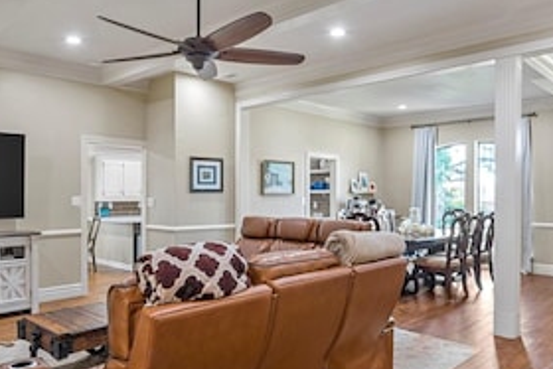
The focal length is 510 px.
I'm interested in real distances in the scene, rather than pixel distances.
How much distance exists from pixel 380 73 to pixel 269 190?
2904mm

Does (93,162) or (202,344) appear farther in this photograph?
(93,162)

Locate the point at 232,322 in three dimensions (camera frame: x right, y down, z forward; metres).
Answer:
(-0.17, 0.50, 1.84)

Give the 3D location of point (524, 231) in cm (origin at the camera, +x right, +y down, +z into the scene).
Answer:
(370, 72, 787)

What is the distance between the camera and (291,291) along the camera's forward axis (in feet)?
6.86

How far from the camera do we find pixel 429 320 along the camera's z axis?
17.0 feet

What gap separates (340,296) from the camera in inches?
94.5

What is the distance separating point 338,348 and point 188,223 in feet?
13.2

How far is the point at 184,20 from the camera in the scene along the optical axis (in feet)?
15.2

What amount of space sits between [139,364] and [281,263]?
0.79m

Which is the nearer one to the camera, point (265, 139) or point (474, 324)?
point (474, 324)

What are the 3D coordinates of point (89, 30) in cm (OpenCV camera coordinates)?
(-182, -149, 486)

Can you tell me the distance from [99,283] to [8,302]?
6.93 ft

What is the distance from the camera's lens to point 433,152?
30.1 ft

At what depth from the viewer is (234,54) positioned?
12.5 feet

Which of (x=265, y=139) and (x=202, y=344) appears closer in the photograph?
(x=202, y=344)

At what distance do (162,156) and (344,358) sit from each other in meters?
4.34

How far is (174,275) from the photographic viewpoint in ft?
5.88

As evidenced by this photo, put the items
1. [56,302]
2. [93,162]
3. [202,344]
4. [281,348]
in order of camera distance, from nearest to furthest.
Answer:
[202,344], [281,348], [56,302], [93,162]

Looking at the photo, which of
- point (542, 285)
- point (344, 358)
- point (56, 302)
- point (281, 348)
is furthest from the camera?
point (542, 285)

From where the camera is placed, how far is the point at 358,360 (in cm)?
291

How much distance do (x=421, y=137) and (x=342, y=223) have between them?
190 inches

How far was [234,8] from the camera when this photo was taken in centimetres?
437
